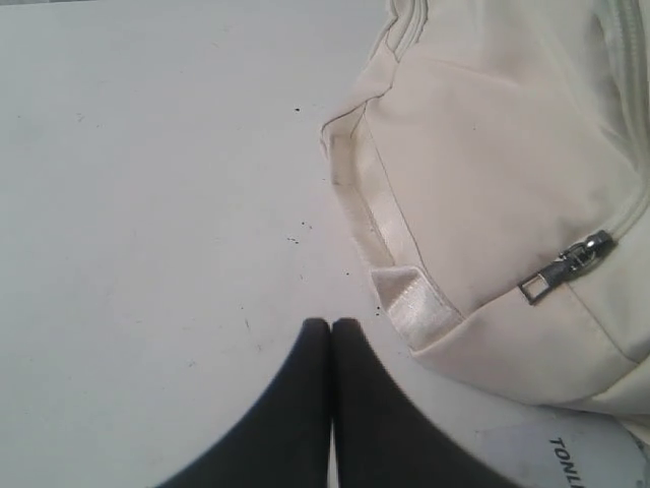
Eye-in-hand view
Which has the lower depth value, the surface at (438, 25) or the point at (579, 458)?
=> point at (579, 458)
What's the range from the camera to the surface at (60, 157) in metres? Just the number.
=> 0.405
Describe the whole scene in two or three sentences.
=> A cream fabric item with a dark zipper pull lies on a white, lightly marked surface, filling the upper right of the view. Below it, at the lower right, is a pale object with dark printed lettering that begins "TONL". Two dark, pointed gripper fingers reach in from the bottom edge and meet near the middle.
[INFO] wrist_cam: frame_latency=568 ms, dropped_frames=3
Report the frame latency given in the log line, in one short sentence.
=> The frame latency is 568 ms.
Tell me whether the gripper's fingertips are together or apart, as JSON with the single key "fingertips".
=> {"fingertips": "together"}
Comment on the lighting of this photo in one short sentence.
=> The lighting is soft and fairly even, with no harsh shadows.
